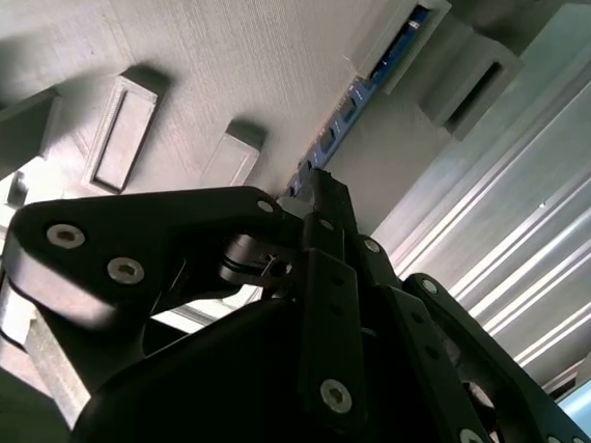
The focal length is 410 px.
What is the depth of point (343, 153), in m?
0.191
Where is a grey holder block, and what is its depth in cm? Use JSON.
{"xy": [139, 88], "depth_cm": 16.4}
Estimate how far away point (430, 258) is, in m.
0.230
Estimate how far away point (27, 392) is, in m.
1.518
